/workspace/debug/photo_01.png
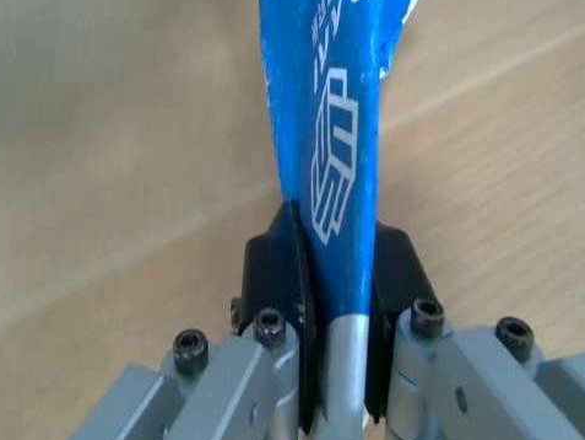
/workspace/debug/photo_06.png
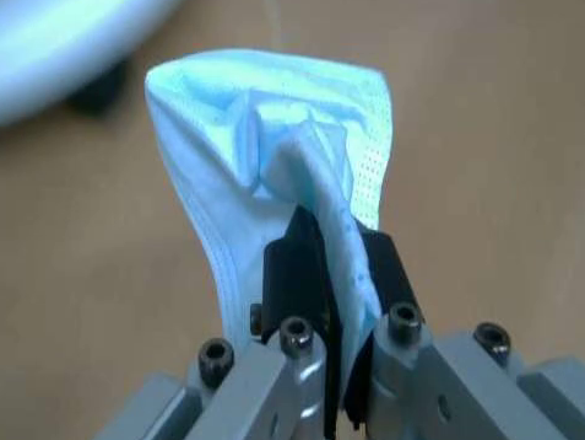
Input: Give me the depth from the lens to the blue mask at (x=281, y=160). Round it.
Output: ~14 centimetres
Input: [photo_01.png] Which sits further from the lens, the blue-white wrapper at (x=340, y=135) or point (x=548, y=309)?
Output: point (x=548, y=309)
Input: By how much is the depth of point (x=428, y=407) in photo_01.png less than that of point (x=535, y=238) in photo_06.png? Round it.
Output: 21 centimetres
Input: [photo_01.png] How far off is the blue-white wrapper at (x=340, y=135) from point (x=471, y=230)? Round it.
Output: ~8 centimetres
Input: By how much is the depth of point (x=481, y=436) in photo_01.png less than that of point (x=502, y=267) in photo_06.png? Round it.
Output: 22 centimetres
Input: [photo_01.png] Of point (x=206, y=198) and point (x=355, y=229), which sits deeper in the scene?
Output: point (x=206, y=198)
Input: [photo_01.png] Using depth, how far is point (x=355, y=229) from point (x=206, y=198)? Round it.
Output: ~9 centimetres
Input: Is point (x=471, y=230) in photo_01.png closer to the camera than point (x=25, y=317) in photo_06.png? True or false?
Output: true
